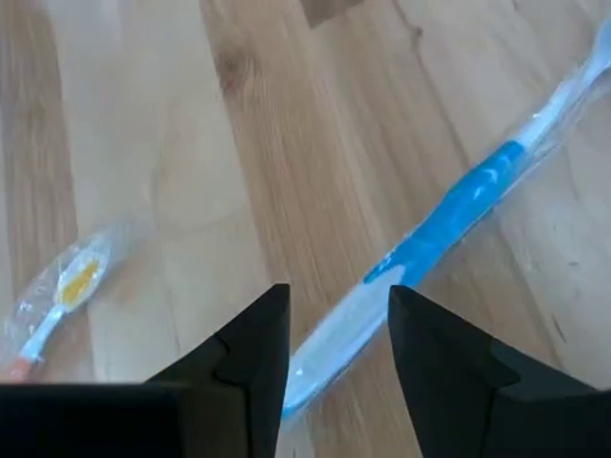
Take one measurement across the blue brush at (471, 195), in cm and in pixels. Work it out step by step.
Actual size: about 1.2 cm
Opposite edges: (458, 183), (487, 210)
Apparent size = sqrt((487 - 458)^2 + (210 - 183)^2) = 40 px
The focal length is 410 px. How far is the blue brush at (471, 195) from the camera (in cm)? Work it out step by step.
Distance from the camera = focal length * actual size / apparent size = 410 * 1.2 / 40 = 12.3 cm
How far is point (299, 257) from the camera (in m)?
0.15
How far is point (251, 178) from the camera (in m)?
0.16
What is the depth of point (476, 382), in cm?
6.2
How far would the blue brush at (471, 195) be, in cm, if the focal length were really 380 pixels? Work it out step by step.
Distance from the camera = focal length * actual size / apparent size = 380 * 1.2 / 40 = 11.4 cm
